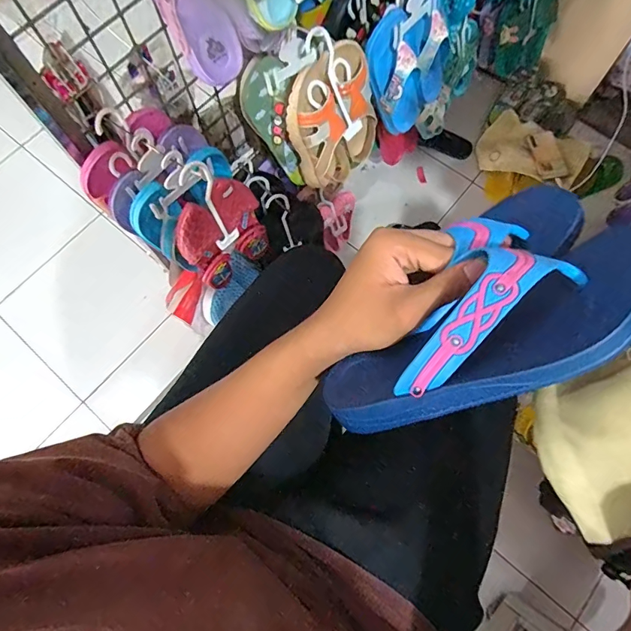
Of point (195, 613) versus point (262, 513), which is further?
point (262, 513)

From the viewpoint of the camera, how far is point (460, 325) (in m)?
0.254

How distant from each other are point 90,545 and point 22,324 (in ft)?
4.031

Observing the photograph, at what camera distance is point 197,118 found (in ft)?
2.448

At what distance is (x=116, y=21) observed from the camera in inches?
20.77

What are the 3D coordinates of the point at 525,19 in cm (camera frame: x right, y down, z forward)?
(52.7, -74.4, 105.0)

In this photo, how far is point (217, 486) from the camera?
38.3 cm

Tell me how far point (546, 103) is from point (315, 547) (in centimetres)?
140.2

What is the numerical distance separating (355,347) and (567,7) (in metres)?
1.296

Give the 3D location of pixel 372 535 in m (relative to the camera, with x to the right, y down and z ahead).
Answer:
(0.059, 0.225, 0.427)

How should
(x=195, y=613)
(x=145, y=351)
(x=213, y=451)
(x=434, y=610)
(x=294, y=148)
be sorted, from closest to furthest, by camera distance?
1. (x=195, y=613)
2. (x=213, y=451)
3. (x=434, y=610)
4. (x=294, y=148)
5. (x=145, y=351)

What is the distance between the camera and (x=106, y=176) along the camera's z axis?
2.028ft

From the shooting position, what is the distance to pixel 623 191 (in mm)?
912

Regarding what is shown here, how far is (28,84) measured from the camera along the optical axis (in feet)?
1.581

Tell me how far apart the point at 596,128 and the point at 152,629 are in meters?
1.601

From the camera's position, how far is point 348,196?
3.046ft

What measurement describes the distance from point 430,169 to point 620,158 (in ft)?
1.773

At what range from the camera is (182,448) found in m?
0.373

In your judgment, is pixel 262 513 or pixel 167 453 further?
pixel 262 513

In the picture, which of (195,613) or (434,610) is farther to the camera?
(434,610)

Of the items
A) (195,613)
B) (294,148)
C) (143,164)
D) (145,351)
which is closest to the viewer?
(195,613)

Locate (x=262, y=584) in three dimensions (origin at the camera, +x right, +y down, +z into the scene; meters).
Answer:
(-0.044, 0.224, 0.348)

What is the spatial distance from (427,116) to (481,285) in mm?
896
